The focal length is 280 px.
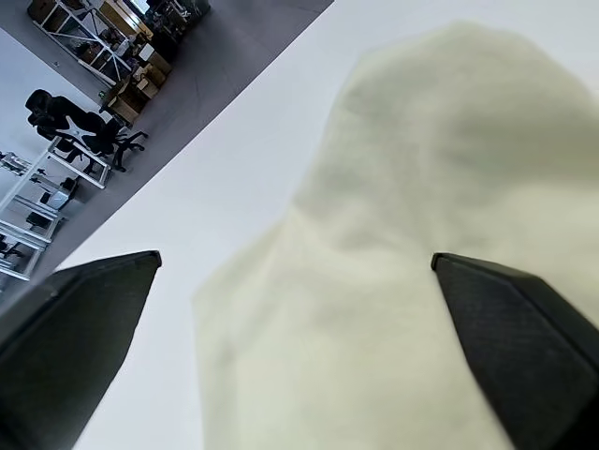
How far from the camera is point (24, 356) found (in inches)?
1.90

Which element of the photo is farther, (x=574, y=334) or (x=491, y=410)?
(x=491, y=410)

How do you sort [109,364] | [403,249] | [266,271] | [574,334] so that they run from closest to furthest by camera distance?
[574,334] → [109,364] → [403,249] → [266,271]

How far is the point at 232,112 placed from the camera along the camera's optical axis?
31.0cm

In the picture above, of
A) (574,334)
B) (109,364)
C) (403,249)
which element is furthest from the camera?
(403,249)

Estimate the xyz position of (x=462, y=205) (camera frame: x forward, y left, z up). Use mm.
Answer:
(102, -59, 13)

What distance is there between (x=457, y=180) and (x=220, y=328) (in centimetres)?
13.2

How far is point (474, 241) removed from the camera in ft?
0.320

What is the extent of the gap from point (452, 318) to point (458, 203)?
0.137 feet

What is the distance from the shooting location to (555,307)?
57 millimetres

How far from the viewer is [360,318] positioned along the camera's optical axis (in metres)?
0.103

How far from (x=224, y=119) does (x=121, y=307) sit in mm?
284

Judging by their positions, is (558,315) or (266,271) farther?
(266,271)

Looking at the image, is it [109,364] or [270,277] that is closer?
[109,364]

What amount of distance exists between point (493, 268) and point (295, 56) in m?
0.290

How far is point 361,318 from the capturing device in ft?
0.338

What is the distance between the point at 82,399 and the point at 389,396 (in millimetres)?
81

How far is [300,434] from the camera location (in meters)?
0.099

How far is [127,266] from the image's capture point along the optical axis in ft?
0.268

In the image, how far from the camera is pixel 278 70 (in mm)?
296

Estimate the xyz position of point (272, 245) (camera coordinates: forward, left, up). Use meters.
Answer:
(0.157, 0.014, -0.002)

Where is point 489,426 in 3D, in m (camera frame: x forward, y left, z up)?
(0.072, -0.049, -0.047)

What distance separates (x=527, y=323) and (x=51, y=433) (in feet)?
0.314
